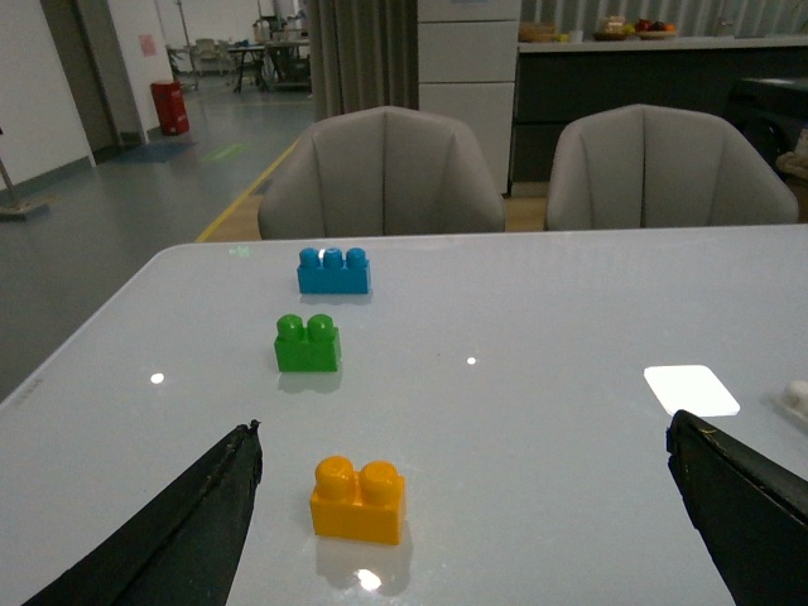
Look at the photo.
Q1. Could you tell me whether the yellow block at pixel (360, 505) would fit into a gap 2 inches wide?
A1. no

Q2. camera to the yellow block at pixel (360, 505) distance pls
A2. approximately 34.9 centimeters

